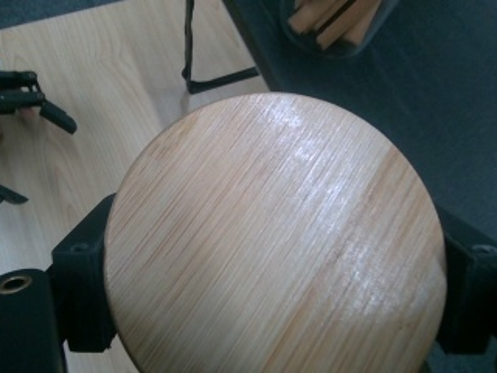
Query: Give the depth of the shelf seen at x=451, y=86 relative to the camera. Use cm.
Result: I'd estimate 23.2 centimetres.
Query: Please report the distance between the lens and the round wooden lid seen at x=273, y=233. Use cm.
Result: It's about 7.2 centimetres away.
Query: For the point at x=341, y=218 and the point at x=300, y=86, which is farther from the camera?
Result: It's the point at x=300, y=86.
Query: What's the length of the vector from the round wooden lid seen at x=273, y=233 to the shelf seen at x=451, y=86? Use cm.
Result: Roughly 22.1 centimetres in a straight line.
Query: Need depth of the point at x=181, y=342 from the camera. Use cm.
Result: About 6.4 centimetres.
